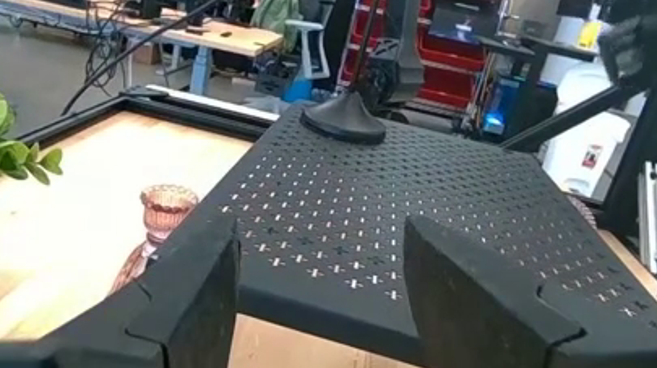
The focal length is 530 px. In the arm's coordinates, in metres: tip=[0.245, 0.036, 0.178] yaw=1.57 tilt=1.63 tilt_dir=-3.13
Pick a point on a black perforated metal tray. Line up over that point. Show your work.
Black perforated metal tray: pixel (322, 195)
Spot straight below the gripper: below the picture
Offset right in the picture ≈ 0.024 m
Offset up in the picture ≈ 0.165 m
Picture right, in the arm's axes = (cos(yaw), sin(yaw)) = (cos(1.57), sin(1.57)) = (0.001, 1.000)
Picture up, in the arm's axes = (-sin(yaw), cos(yaw)) = (-1.000, 0.001)
Move = offset right · picture right + offset up · picture up = 0.024 · (0.001, 1.000) + 0.165 · (-1.000, 0.001) = (-0.165, 0.024) m
Goal = tip + move = (0.245, 0.036) + (-0.165, 0.024) = (0.080, 0.060) m
Distance to move = √((-0.165)² + 0.024²) = 0.167 m
Already lined up (within 0.02 m)? 0.167 ≥ 0.02, so no
